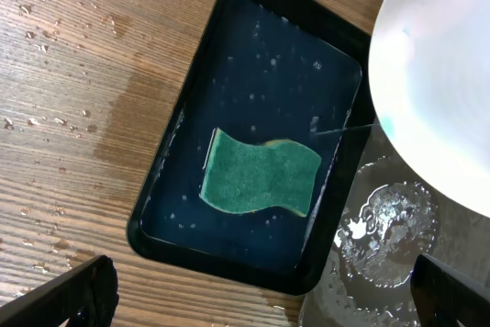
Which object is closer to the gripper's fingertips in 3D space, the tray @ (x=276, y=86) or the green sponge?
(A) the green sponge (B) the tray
A
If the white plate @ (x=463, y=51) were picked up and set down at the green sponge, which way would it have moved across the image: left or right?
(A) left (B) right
A
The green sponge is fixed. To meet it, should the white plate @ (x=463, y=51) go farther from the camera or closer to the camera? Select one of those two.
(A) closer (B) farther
B
